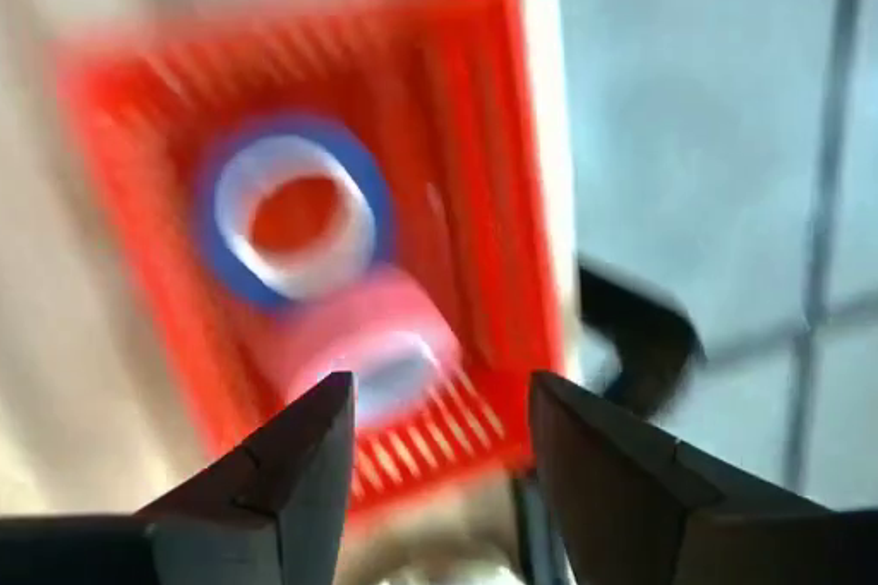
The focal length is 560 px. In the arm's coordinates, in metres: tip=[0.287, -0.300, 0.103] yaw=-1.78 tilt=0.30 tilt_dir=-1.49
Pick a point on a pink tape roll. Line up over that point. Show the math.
Pink tape roll: at (372, 347)
Spot straight below the gripper: (371, 302)
Gap right in the image ≈ 0.000 m
Gap up in the image ≈ -0.013 m
Image right, in the arm's axes = (cos(yaw), sin(yaw)) = (cos(-1.78), sin(-1.78)) = (-0.208, -0.978)
Image up, in the arm's axes = (-sin(yaw), cos(yaw)) = (0.978, -0.208)
Move = gap right · image right + gap up · image up = 0.000 · (-0.208, -0.978) + (-0.013) · (0.978, -0.208) = (-0.013, 0.003) m
New position = tip + move = (0.287, -0.300) + (-0.013, 0.003) = (0.274, -0.297) m
Length of the move = √((-0.013)² + 0.003²) = 0.013 m
Lined up before moving (within 0.02 m)? 0.013 < 0.02, so yes
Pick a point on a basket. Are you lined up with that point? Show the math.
Basket: at (482, 196)
Spot straight below the gripper: (371, 302)
Gap right in the image ≈ 0.037 m
Gap up in the image ≈ 0.030 m
Image right, in the arm's axes = (cos(yaw), sin(yaw)) = (cos(-1.78), sin(-1.78)) = (-0.208, -0.978)
Image up, in the arm's axes = (-sin(yaw), cos(yaw)) = (0.978, -0.208)
Move = gap right · image right + gap up · image up = 0.037 · (-0.208, -0.978) + 0.030 · (0.978, -0.208) = (0.022, -0.042) m
New position = tip + move = (0.287, -0.300) + (0.022, -0.042) = (0.309, -0.342) m
Length of the move = √(0.022² + (-0.042)²) = 0.047 m
Lined up (within 0.02 m)? 0.047 ≥ 0.02, so no
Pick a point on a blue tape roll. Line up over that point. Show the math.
Blue tape roll: at (218, 230)
Spot straight below the gripper: (371, 302)
Gap right in the image ≈ -0.043 m
Gap up in the image ≈ 0.023 m
Image right, in the arm's axes = (cos(yaw), sin(yaw)) = (cos(-1.78), sin(-1.78)) = (-0.208, -0.978)
Image up, in the arm's axes = (-sin(yaw), cos(yaw)) = (0.978, -0.208)
Move = gap right · image right + gap up · image up = -0.043 · (-0.208, -0.978) + 0.023 · (0.978, -0.208) = (0.031, 0.037) m
New position = tip + move = (0.287, -0.300) + (0.031, 0.037) = (0.318, -0.263) m
Length of the move = √(0.031² + 0.037²) = 0.048 m
Lined up before moving (within 0.02 m)? 0.048 ≥ 0.02, so no
